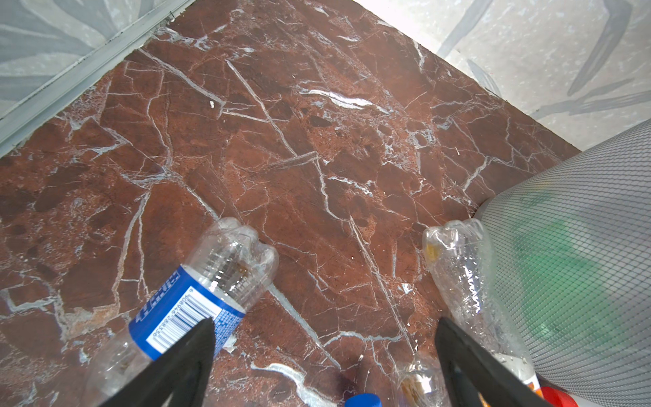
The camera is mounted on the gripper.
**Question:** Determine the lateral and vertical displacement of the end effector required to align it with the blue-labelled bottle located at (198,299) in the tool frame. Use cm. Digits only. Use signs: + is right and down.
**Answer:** (-8, 3)

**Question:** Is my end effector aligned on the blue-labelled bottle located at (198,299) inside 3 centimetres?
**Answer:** No

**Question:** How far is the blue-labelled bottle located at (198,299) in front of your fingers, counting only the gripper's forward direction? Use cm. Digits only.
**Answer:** 4

